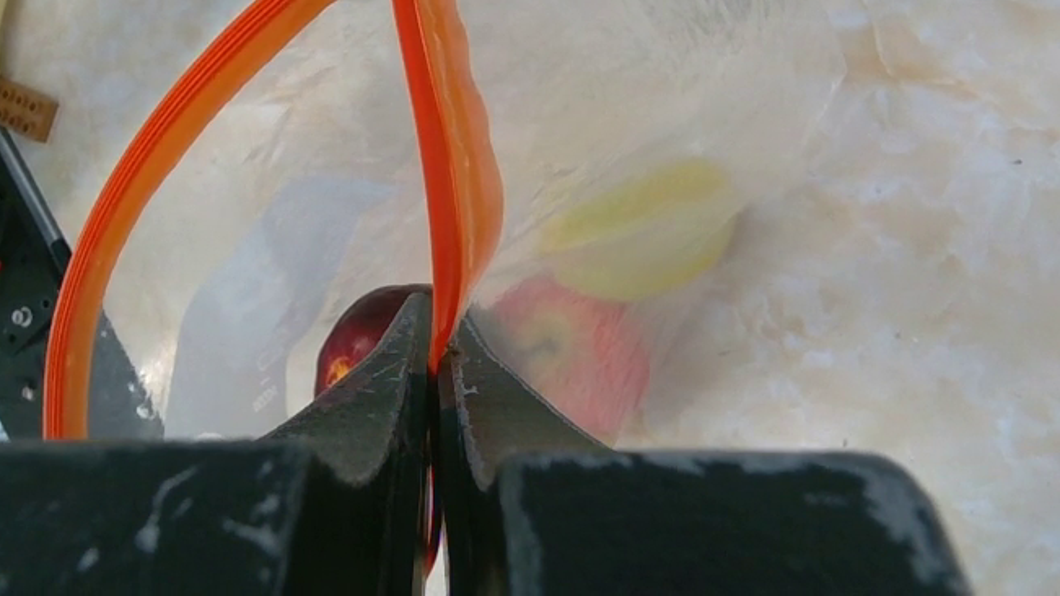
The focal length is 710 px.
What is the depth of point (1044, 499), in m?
0.29
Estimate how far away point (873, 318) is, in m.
0.32
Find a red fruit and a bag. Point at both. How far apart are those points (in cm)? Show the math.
Red fruit: pixel (572, 339), depth ≈ 36.6 cm
Bag: pixel (614, 103), depth ≈ 38.6 cm
Offset in the image plane ≈ 12.8 cm
Depth offset = 38.6 − 36.6 = 2.0 cm
Straight-line distance = √(offset in the image plane² + depth offset²) = √(12.8² + 2.0²) = 13.0 cm
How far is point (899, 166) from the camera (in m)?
0.32
